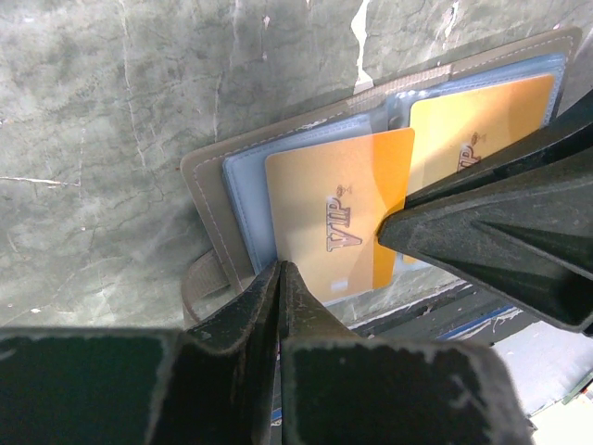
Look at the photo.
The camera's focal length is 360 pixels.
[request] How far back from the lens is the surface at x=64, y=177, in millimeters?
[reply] 103 millimeters.
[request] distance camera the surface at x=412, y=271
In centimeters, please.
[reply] 20.8 centimeters.
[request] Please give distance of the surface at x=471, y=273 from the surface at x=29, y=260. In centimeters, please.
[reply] 15.8 centimeters.
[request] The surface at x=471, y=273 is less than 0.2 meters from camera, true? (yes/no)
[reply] Yes.
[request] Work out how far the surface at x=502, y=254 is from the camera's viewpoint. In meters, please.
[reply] 0.138 meters.
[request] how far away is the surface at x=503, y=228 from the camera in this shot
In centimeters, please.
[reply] 13.2 centimeters.
